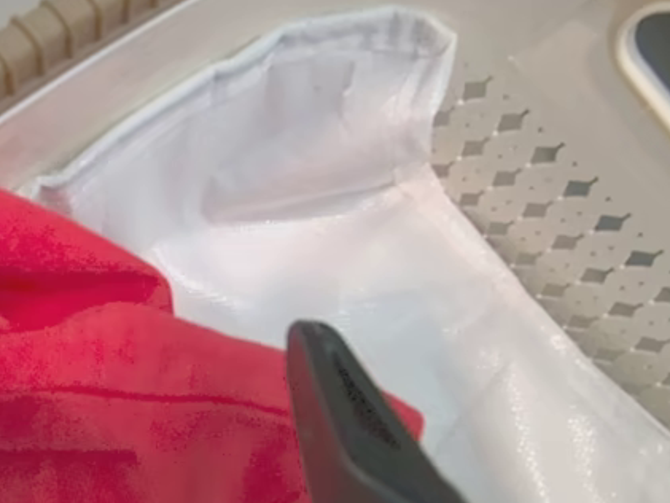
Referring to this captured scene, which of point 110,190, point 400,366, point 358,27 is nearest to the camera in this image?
point 110,190

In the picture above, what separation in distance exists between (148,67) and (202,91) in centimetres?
2.5

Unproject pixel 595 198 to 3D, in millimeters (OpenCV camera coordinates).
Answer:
(69, -14, 242)

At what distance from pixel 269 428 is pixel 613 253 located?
0.152m

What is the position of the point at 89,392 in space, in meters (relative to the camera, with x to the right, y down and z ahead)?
(-0.036, 0.021, 0.113)

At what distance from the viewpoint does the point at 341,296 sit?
26.1cm

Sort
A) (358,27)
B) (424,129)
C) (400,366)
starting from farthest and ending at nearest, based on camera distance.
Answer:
(400,366)
(424,129)
(358,27)

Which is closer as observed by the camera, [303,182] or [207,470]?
[207,470]

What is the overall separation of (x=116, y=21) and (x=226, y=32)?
0.124 feet

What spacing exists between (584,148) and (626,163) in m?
0.011

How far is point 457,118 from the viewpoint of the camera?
0.244m

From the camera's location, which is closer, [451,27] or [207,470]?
[207,470]

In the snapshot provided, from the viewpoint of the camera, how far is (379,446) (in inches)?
3.42

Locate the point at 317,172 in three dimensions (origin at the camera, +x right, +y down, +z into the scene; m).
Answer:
(-0.005, -0.024, 0.243)

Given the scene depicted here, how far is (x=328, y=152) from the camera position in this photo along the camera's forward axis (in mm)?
236

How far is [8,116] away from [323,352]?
81mm

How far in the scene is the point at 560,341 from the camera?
0.905 ft

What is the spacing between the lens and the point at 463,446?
0.851ft

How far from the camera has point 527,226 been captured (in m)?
0.262

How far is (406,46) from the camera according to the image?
0.213m

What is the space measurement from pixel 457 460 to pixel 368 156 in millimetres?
98

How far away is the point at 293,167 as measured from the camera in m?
0.239
